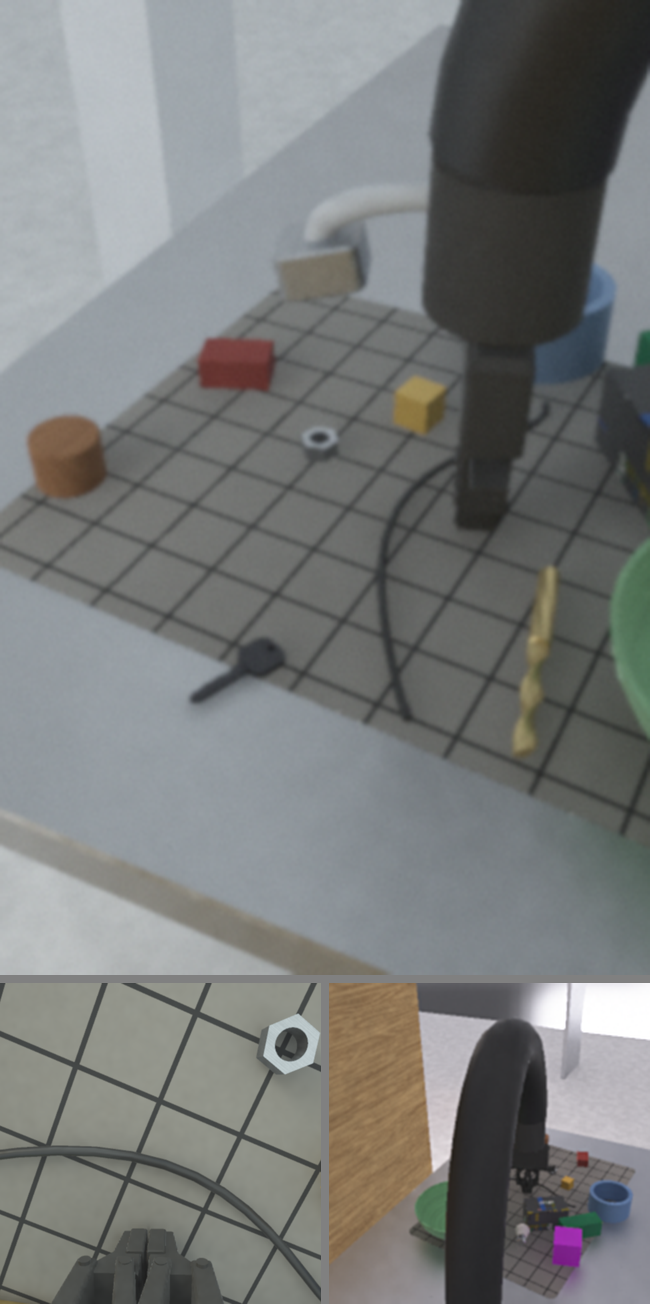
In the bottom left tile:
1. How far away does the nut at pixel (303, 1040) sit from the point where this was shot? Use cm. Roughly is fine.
around 12 cm
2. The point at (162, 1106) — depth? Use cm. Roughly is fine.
around 13 cm
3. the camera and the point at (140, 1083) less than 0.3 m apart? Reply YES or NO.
YES
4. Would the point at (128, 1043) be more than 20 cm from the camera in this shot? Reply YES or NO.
NO
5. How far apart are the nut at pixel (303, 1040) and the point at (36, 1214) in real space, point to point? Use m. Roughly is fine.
around 0.14 m
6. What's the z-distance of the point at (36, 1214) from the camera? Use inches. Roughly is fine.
around 6 in
